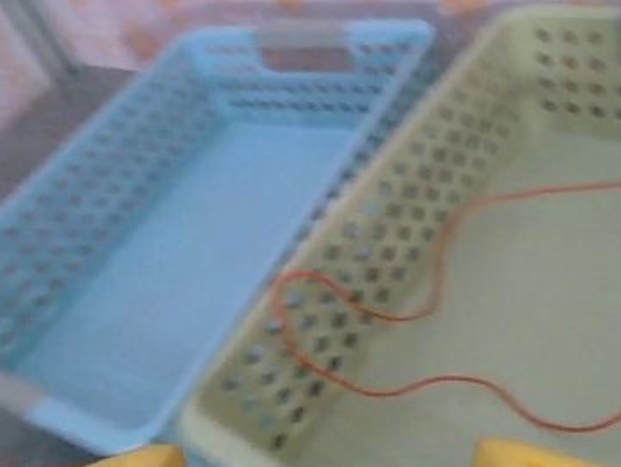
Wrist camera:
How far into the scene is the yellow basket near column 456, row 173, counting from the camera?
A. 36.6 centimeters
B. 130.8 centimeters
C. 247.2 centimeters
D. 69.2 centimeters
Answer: A.
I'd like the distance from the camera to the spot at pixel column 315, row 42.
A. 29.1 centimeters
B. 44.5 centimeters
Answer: B.
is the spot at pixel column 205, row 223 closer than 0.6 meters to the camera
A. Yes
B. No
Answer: A.
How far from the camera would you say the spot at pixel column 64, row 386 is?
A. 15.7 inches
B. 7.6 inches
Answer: A.
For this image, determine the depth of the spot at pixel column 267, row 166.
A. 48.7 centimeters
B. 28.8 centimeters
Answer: A.
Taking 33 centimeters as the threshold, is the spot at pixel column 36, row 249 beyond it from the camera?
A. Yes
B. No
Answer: A.
